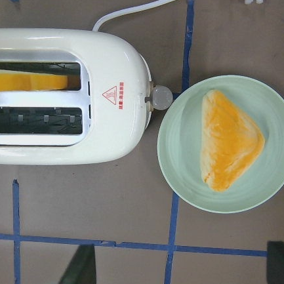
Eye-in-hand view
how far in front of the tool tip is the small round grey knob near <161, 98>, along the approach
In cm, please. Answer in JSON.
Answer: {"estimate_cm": 15.8}
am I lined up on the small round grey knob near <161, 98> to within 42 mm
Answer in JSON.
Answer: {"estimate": false}
